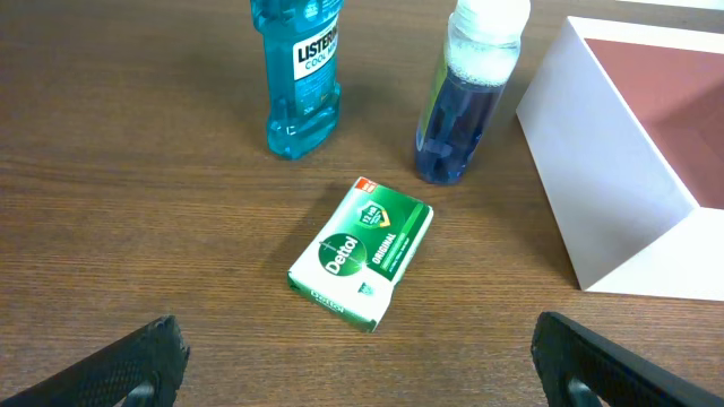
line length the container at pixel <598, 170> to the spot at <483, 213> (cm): 8
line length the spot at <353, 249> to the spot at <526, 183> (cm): 17
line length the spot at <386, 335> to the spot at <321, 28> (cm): 19
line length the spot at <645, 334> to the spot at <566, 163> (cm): 12
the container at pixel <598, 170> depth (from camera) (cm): 23
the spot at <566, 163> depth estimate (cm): 27
